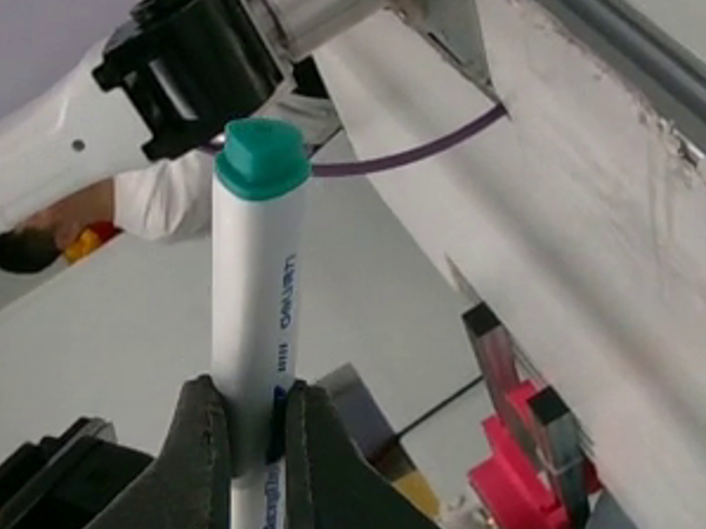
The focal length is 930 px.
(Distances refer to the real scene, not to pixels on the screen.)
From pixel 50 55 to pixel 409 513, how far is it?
2.485ft

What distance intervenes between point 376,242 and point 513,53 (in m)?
1.974

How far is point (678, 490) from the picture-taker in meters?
0.655

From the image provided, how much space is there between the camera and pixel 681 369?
50.1 centimetres

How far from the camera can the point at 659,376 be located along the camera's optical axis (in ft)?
1.792

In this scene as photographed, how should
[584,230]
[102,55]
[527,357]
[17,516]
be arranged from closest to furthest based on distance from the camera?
[17,516]
[102,55]
[584,230]
[527,357]

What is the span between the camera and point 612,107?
382 mm

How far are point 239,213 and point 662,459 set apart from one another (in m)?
0.604

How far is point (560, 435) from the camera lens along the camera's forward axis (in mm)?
891

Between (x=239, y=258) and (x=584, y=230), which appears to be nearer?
(x=239, y=258)

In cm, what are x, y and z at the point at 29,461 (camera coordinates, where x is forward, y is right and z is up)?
(20.6, -7.4, -4.5)

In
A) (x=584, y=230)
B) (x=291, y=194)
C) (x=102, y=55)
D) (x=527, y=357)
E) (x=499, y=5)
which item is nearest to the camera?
(x=291, y=194)

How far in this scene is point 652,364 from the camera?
54.0cm

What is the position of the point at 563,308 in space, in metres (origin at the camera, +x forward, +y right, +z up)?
(0.659, 0.144, -0.030)

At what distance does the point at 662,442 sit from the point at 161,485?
58.4cm

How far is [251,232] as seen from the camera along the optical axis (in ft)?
0.366

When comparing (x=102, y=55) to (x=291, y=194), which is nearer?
(x=291, y=194)

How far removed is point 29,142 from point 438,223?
492 millimetres

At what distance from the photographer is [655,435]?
628 millimetres

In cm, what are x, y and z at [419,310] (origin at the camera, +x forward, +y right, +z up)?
(240.4, 16.3, -11.7)

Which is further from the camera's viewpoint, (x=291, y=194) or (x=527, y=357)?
(x=527, y=357)

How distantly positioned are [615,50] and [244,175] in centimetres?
27.8

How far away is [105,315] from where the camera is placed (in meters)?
2.622
